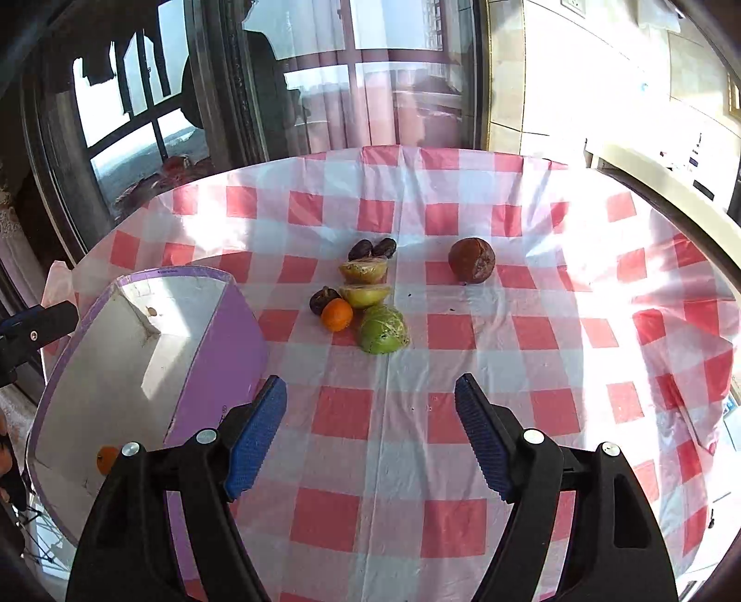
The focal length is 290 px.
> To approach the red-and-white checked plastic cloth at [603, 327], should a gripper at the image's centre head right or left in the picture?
right
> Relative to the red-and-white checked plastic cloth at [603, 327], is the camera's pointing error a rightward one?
no
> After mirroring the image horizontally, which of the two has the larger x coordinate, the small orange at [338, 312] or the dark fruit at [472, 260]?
the small orange
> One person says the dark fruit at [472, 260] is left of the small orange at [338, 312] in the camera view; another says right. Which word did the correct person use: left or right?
right
